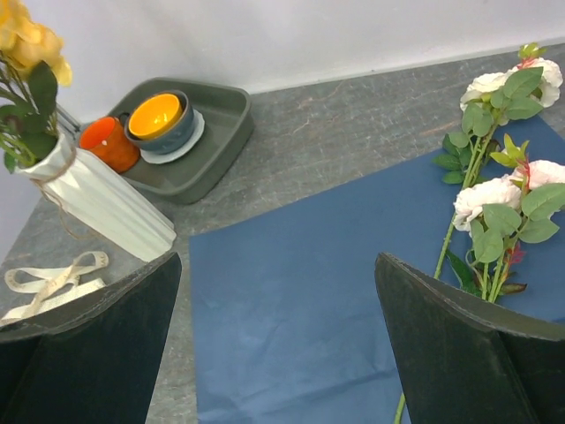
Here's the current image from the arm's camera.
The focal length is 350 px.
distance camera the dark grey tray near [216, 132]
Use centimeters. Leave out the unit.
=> 69.6
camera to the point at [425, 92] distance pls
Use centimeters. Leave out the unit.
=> 58.8
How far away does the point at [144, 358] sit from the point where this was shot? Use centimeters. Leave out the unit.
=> 11.1
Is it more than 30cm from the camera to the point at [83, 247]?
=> yes
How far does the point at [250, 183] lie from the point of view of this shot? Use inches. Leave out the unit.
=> 23.7
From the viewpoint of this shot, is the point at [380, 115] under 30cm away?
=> no
